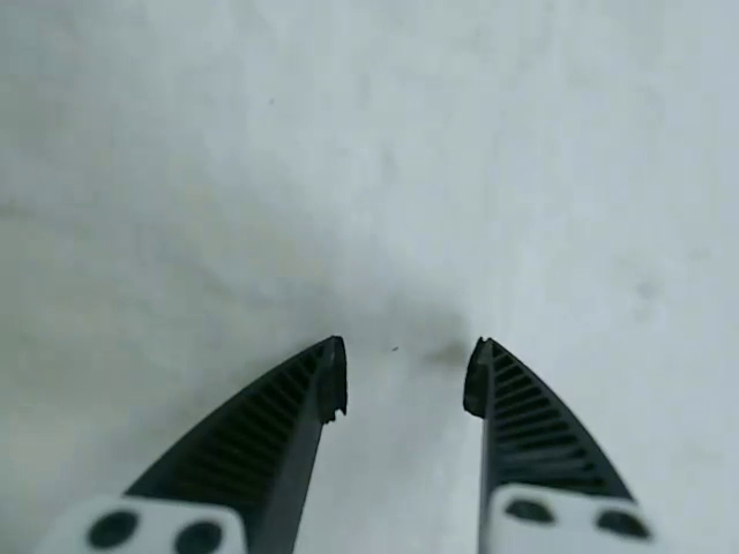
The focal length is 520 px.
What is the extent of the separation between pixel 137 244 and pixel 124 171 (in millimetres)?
17

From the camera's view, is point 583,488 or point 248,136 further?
point 248,136

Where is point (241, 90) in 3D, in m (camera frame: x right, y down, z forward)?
(-0.033, -0.044, 0.123)

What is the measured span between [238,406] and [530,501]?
53 millimetres

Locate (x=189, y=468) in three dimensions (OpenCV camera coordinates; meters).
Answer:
(-0.031, 0.031, 0.085)

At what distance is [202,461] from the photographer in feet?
0.280

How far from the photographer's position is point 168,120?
121 millimetres

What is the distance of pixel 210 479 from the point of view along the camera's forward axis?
3.27 inches

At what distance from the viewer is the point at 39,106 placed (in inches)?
4.57

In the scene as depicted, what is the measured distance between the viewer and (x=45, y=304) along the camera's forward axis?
12.4cm

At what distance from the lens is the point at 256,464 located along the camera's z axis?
8.6 cm

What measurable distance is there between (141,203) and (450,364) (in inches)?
3.59

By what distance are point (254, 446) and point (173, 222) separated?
62mm

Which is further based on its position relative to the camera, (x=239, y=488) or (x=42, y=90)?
(x=42, y=90)

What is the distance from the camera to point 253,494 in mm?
82

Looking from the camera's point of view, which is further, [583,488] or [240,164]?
[240,164]

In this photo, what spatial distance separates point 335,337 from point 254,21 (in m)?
0.076

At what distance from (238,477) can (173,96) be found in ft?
0.283

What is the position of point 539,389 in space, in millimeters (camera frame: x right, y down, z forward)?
(31, 22, 102)

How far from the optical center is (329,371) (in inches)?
4.54

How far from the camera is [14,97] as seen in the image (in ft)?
0.376
